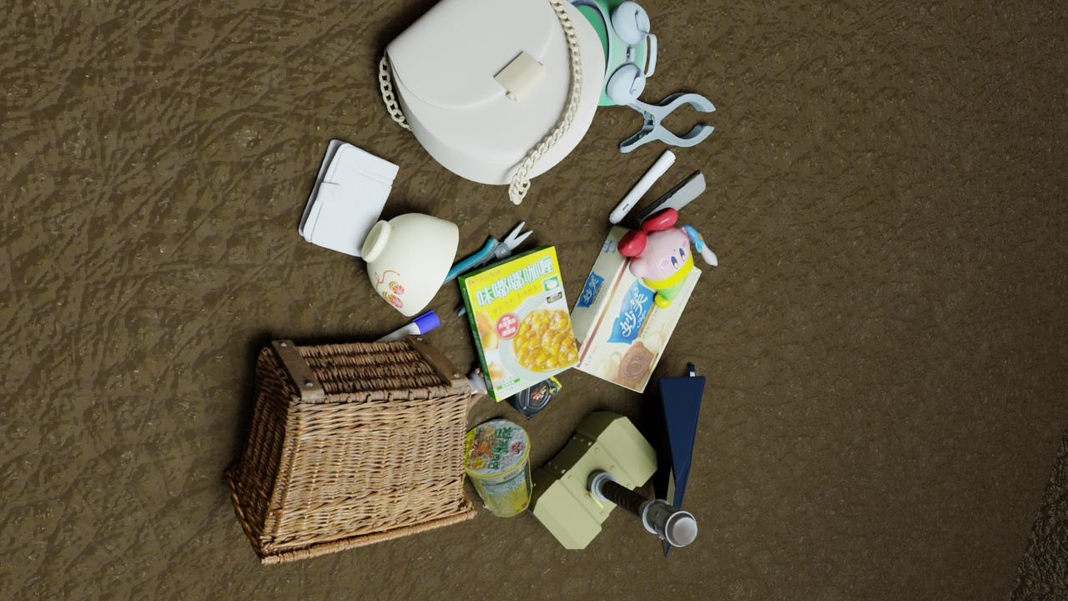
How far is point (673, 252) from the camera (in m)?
0.986
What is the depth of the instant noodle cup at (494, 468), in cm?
104.2
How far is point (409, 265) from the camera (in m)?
0.813
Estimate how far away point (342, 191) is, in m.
0.822
